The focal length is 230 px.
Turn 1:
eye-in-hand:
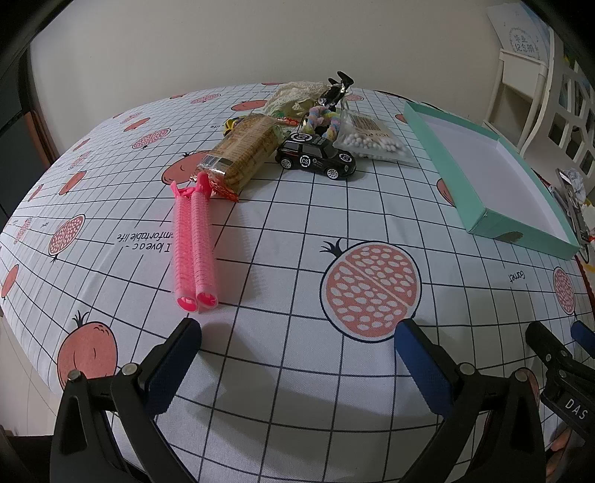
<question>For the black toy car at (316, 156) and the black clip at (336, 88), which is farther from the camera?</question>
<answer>black clip</answer>
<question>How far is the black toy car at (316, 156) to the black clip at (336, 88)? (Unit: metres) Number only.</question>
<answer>0.13</answer>
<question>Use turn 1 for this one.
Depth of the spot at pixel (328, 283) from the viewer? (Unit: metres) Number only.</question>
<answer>0.13</answer>
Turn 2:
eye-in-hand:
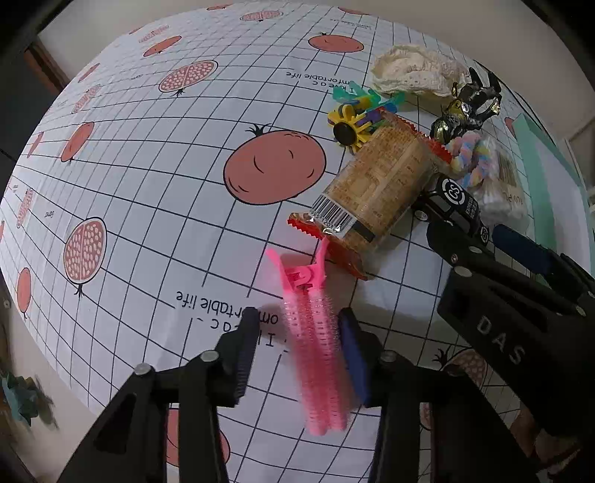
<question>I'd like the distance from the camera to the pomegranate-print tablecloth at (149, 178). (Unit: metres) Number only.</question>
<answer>0.15</answer>
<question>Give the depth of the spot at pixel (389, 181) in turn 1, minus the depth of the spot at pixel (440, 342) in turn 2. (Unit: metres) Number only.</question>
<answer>0.07</answer>
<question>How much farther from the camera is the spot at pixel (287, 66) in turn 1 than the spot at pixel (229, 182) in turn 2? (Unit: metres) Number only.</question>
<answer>0.31</answer>
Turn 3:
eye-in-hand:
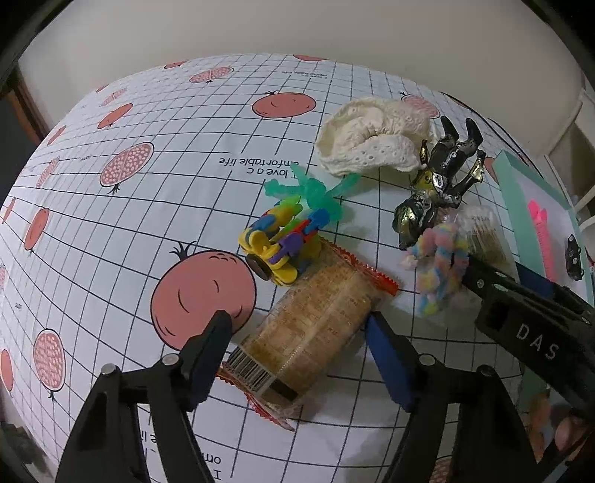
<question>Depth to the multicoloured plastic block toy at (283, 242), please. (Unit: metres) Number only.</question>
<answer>0.11</answer>
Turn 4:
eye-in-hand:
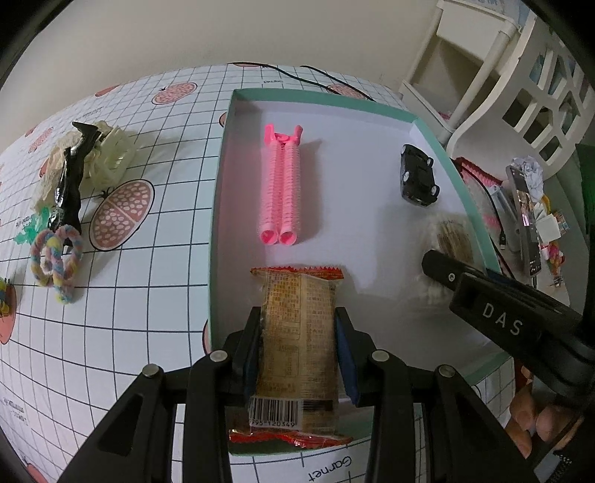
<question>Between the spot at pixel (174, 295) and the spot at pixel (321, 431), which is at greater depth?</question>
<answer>spot at pixel (174, 295)</answer>
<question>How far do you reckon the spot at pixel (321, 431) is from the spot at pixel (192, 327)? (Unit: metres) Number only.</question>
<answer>0.09</answer>
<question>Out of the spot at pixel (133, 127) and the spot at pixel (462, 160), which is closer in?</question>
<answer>spot at pixel (133, 127)</answer>
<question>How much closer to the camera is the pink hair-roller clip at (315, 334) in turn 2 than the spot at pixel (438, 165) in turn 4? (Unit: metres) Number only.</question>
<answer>0.11</answer>
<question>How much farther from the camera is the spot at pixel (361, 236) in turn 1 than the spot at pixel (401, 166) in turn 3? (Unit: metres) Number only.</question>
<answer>0.03</answer>
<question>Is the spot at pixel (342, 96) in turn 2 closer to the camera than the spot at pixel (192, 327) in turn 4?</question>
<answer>nope</answer>
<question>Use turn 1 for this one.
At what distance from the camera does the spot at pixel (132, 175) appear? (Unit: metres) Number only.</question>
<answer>0.22</answer>
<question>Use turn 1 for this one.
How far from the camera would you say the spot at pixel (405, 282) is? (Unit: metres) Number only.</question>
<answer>0.13</answer>
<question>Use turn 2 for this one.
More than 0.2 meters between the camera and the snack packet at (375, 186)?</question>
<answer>nope</answer>
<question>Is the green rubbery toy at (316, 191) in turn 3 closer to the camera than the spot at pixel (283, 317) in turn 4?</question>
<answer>nope</answer>
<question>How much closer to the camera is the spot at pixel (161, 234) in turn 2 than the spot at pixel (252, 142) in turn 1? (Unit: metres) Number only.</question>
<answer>0.04</answer>
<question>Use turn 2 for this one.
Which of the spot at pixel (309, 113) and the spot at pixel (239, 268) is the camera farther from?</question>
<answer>spot at pixel (309, 113)</answer>
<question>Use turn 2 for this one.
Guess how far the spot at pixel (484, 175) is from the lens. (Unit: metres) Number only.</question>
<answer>0.12</answer>
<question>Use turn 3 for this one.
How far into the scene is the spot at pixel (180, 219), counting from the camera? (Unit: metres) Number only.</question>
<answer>0.15</answer>
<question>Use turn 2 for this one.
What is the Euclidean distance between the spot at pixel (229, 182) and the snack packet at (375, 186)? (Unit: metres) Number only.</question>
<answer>0.10</answer>
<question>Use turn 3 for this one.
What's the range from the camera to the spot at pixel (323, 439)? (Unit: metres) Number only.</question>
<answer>0.10</answer>
